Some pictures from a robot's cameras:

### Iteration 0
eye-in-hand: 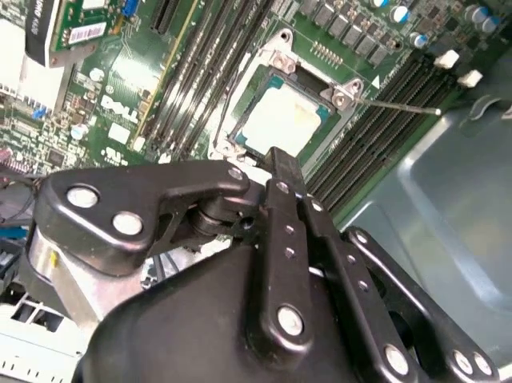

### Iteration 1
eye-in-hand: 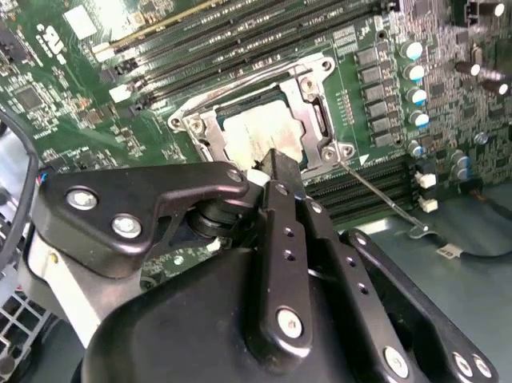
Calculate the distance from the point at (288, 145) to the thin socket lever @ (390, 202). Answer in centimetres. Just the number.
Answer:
8.6
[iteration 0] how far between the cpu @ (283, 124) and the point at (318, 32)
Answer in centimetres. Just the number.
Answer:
5.9
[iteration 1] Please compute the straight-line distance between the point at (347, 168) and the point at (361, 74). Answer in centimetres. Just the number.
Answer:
5.8
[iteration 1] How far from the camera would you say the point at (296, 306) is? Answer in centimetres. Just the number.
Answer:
6.7
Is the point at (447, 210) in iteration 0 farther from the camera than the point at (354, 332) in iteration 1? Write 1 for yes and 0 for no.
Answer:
1
